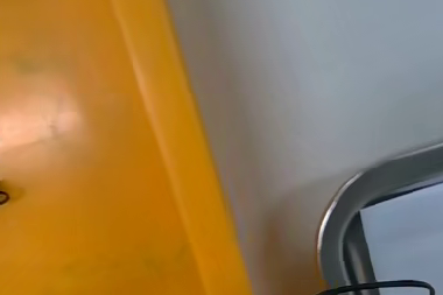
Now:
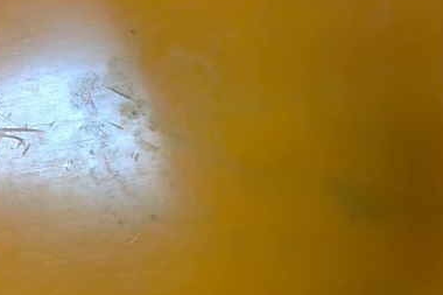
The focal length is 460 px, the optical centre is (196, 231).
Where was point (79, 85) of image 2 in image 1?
out of view
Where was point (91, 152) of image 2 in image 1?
out of view
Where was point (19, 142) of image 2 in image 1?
out of view
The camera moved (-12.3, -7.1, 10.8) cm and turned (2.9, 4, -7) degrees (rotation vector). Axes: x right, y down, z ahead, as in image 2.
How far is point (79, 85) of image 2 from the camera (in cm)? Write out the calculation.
In image 1: out of view, so can't triangulate
Estimated depth ≈ 10.0 cm
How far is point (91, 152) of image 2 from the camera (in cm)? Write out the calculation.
In image 1: out of view, so can't triangulate
Estimated depth ≈ 10.3 cm
